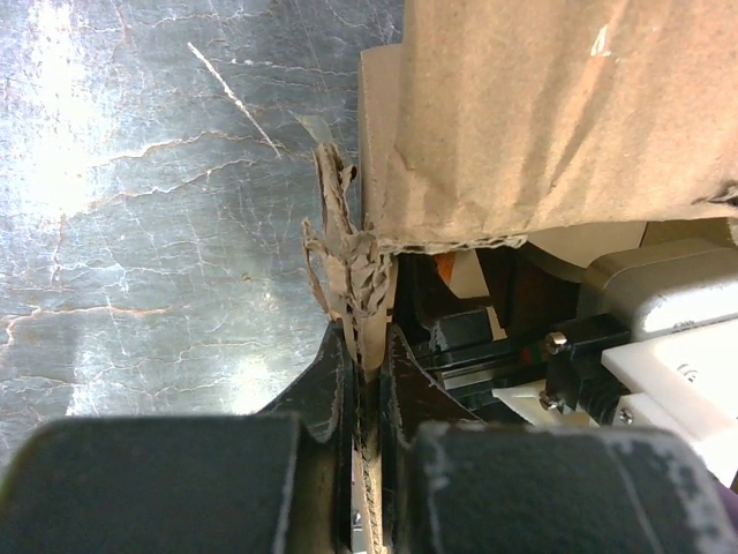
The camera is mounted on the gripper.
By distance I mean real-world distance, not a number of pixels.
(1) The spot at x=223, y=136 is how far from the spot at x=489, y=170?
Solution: 17.5cm
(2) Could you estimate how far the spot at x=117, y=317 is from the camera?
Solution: 26.6cm
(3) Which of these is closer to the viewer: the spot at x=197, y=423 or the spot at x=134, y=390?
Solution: the spot at x=197, y=423
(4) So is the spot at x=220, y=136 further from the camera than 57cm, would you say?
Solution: no
